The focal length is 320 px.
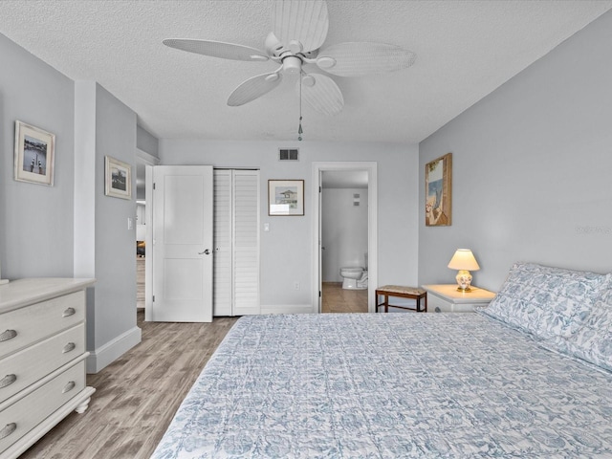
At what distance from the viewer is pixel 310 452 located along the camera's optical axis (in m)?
0.86

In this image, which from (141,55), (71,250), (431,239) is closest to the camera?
(141,55)

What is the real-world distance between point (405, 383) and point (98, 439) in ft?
5.99

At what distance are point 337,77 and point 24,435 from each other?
3.04 metres

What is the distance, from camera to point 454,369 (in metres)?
1.36

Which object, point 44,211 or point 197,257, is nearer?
point 44,211

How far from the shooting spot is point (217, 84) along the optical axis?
2689 millimetres

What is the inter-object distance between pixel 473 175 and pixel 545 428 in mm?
2630

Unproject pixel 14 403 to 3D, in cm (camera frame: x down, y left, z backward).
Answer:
(86, 144, -159)

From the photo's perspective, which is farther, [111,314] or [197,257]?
[197,257]

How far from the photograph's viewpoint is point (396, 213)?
4535mm

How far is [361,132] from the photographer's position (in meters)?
4.01

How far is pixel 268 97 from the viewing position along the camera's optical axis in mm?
2951

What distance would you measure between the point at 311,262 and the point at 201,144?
2220 mm

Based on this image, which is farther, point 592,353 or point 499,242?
point 499,242

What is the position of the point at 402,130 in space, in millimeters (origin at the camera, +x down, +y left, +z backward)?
(-1215, -1179, -3928)

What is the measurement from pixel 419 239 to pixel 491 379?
3370mm

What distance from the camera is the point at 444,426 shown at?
0.97 metres

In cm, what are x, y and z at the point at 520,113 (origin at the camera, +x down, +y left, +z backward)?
(-90, -167, -248)

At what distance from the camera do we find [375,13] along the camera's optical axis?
1793mm

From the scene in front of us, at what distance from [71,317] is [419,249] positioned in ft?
13.0

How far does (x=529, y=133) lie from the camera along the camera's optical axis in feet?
7.86

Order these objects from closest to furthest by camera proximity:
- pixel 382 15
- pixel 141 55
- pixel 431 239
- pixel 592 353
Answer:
pixel 592 353
pixel 382 15
pixel 141 55
pixel 431 239
